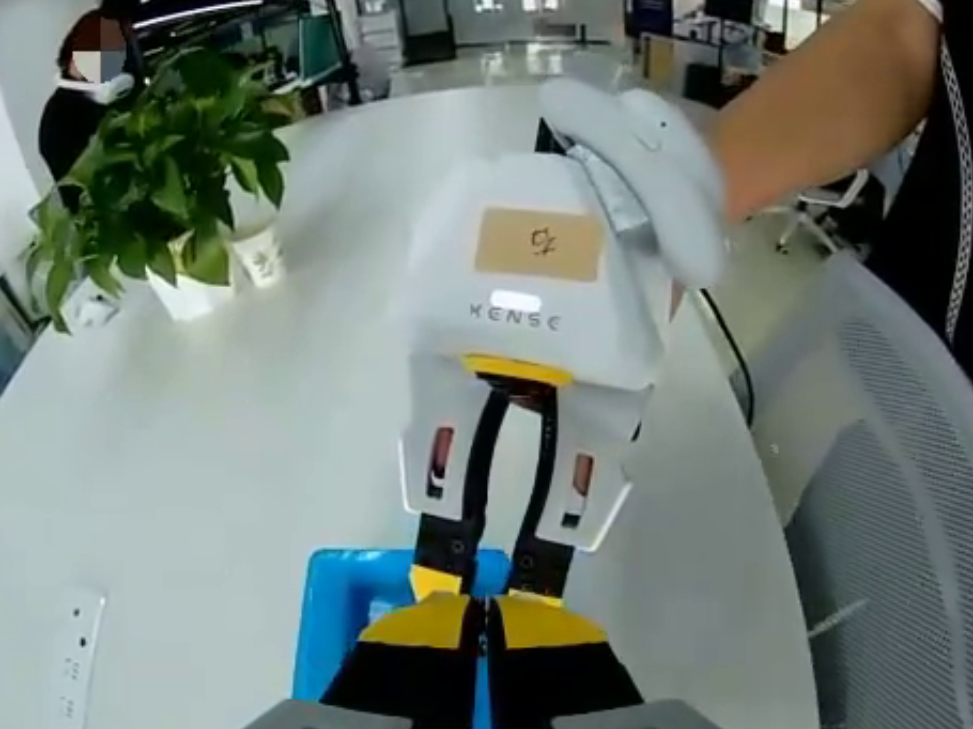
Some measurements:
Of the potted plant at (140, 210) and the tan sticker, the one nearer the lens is the tan sticker.
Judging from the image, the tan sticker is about 2.6 cm long.
